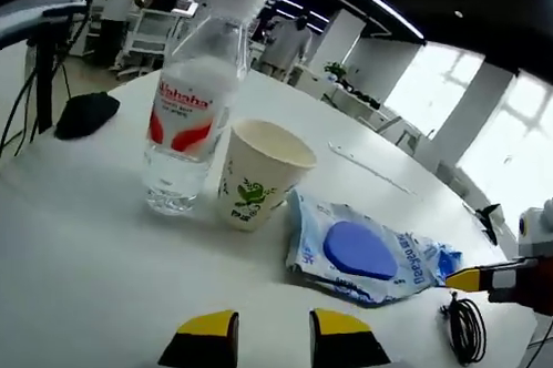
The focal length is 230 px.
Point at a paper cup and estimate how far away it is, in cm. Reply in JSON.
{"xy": [259, 174], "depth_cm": 16.5}
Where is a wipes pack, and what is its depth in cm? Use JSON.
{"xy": [362, 257], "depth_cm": 24.2}
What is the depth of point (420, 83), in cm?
313.5
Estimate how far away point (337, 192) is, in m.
0.354
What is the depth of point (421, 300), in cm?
25.3
